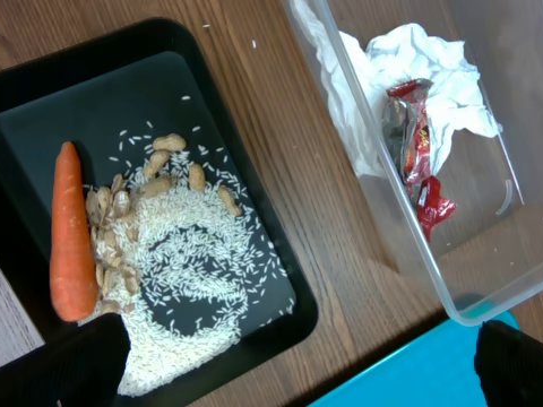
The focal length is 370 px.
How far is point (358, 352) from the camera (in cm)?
35.8
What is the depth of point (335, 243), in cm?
34.7
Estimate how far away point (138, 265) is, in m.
0.300
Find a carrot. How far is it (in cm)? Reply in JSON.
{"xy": [74, 288], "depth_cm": 26.9}
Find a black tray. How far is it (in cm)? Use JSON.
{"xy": [3, 201], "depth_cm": 27.6}
